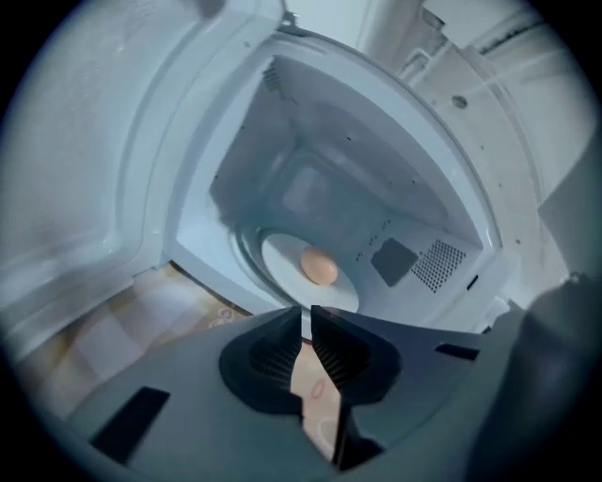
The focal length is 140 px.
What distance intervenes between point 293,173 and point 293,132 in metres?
0.111

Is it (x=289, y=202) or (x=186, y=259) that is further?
(x=289, y=202)

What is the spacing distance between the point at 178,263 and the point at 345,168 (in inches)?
12.51

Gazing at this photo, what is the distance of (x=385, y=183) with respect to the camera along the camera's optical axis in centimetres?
22.2

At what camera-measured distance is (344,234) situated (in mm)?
361

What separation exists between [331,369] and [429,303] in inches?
5.70

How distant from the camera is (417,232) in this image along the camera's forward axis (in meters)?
0.214

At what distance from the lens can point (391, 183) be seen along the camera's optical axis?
0.205m

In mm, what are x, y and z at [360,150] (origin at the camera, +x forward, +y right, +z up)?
(179, 85, 130)

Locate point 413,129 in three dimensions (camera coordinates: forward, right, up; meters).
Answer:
(0.069, 0.077, 0.077)

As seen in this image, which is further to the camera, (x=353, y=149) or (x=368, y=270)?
(x=368, y=270)

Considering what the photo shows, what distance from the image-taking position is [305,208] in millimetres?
347

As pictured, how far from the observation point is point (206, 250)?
0.397 ft

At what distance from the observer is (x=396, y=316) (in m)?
0.162

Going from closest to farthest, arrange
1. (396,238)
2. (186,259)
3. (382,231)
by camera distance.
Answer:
(186,259) < (396,238) < (382,231)

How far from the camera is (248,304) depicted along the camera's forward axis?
0.123m

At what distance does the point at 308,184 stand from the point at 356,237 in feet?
0.599

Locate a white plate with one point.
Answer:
(281,267)
